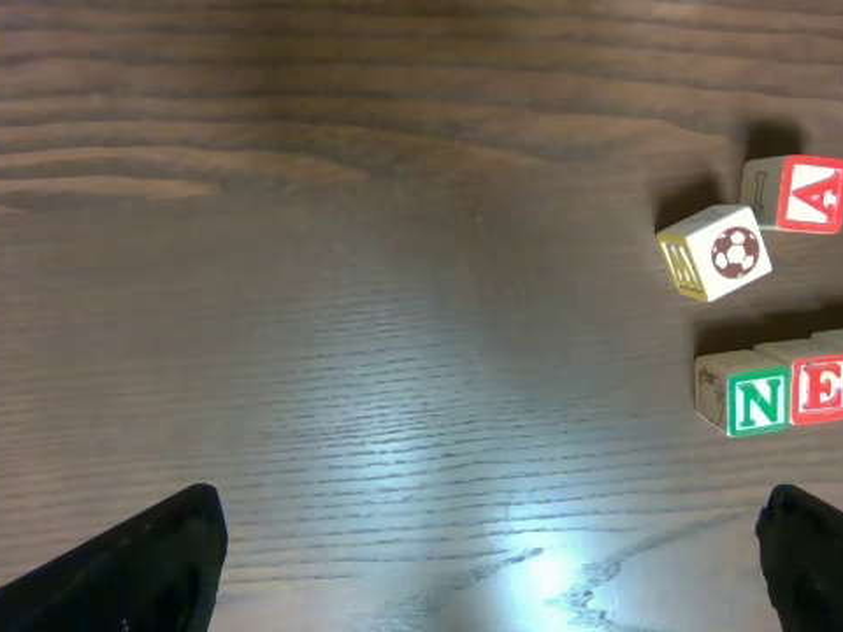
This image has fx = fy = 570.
**Advance the TCP 31 cm along its approach direction: would it remain short of the red-lettered cube at (792, 185)?
[A] Yes
[B] No**
[B]

**How far is the red-lettered cube at (792, 185) displaced sideways from the gripper fingers?
[A] 12.5 cm to the left
[B] 12.5 cm to the right**
[B]

**Operator here: in the gripper camera, should I jog up or down to aim at the red-lettered cube at (792, 185)?
[A] down
[B] up**
[B]

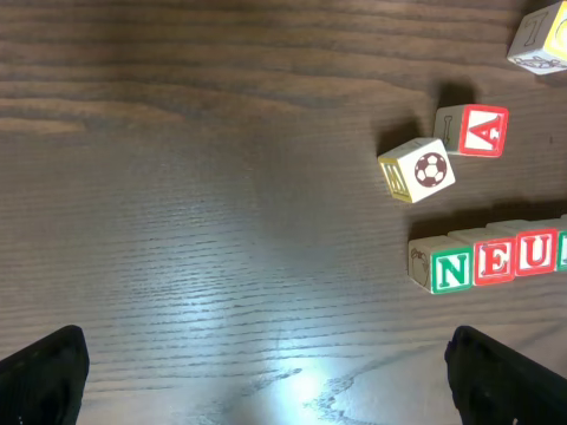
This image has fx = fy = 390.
**Advance the TCP 8 cm along its approach direction: would it remain short of the cube at (556, 34)?
[A] No
[B] Yes**
[B]

**How far is the cube at (556, 34) displaced sideways from the gripper fingers?
[A] 17.6 cm to the right
[B] 17.6 cm to the left**
[A]

**Operator here: in the gripper camera, should I jog up or down to aim at the cube at (556, 34)?
[A] up
[B] down**
[A]

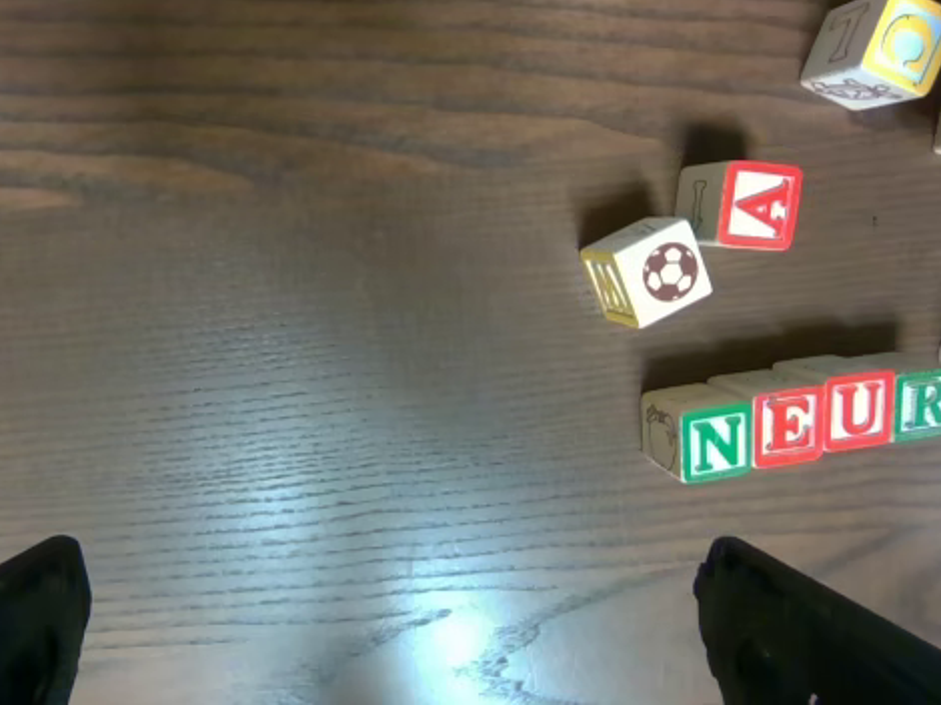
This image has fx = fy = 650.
**Advance the TCP 12 cm along its approach direction: would it remain short of the cube at (883, 43)?
[A] No
[B] Yes**
[B]

**How far is the cube at (883, 43) displaced sideways from the gripper fingers?
[A] 17.6 cm to the right
[B] 17.6 cm to the left**
[A]

**Operator here: in the gripper camera, should I jog up or down to aim at the cube at (883, 43)?
[A] down
[B] up**
[B]

